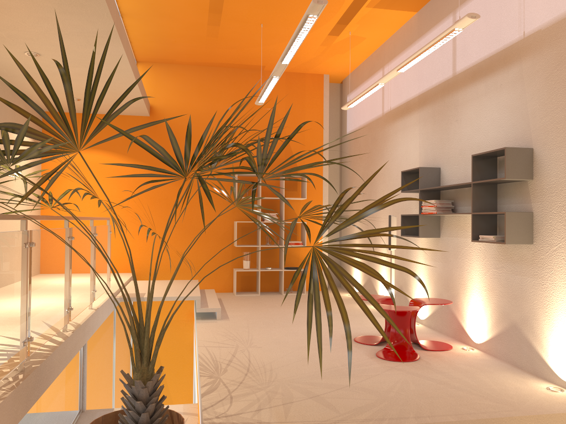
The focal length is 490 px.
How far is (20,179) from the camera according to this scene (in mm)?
6856

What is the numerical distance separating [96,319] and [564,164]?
4289 mm

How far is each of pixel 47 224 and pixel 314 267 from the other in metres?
6.75

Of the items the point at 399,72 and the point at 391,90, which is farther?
the point at 391,90

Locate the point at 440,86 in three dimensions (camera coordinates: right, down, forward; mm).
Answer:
(1776, -1409, 5517)

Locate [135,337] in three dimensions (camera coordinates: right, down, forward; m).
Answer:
(-0.87, 0.74, 2.90)

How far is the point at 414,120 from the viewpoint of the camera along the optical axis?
20.2 ft

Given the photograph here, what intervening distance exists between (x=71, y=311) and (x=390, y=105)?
496cm

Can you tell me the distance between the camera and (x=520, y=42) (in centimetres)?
418

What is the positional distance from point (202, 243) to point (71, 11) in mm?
4762

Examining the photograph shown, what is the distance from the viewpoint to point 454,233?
5190mm

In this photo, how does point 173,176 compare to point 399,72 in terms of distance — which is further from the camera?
point 399,72

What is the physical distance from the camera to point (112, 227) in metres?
8.01

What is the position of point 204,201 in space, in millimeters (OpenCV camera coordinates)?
(-1333, -173, 8298)

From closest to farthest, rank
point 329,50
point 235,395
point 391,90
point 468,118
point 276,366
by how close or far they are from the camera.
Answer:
point 235,395 → point 276,366 → point 468,118 → point 391,90 → point 329,50

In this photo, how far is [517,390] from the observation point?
11.8ft

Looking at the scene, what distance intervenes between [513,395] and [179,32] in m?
5.95

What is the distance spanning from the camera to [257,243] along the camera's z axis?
8.35 m

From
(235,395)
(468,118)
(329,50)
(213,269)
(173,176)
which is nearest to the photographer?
(173,176)

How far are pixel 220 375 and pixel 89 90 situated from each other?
247 centimetres

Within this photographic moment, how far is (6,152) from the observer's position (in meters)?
2.12

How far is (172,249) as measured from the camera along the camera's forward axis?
26.9 ft

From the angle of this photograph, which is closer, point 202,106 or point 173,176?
point 173,176
